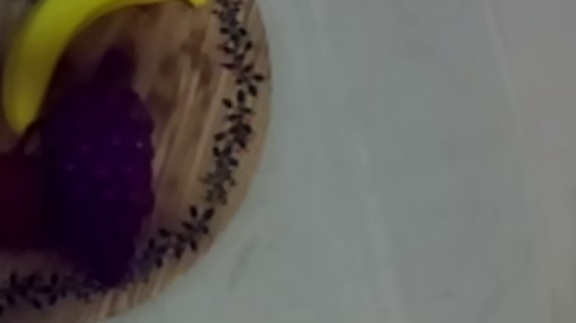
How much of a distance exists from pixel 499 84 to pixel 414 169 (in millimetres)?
128

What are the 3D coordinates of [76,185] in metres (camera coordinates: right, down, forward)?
(-0.111, 0.011, 0.314)

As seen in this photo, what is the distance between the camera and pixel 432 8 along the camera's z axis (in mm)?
494

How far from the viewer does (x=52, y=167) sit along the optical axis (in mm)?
315

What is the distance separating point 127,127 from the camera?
1.061ft

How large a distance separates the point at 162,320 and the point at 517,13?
400 millimetres

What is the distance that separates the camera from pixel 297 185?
423 millimetres

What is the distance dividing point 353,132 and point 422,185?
0.241 ft

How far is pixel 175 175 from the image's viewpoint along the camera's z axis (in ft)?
1.234

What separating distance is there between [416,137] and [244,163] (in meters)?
0.151

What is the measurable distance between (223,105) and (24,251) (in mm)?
152

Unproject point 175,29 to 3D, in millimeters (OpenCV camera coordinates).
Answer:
(-71, -84, 388)

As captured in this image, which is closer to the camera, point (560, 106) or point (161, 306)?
point (161, 306)

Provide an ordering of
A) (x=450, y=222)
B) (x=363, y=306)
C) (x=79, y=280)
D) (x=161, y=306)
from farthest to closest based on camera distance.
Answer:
(x=450, y=222) → (x=363, y=306) → (x=161, y=306) → (x=79, y=280)

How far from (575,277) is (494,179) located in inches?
5.02

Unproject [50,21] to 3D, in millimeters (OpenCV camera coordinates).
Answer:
(-129, -79, 320)

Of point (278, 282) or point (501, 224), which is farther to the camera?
point (501, 224)

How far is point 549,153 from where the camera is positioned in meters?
0.529

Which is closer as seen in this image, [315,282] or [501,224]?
[315,282]

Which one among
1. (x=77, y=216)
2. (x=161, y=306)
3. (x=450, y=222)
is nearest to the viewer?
(x=77, y=216)

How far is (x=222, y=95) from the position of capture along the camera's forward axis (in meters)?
0.395

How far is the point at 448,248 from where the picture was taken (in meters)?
0.484

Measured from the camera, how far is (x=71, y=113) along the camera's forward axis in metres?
0.317
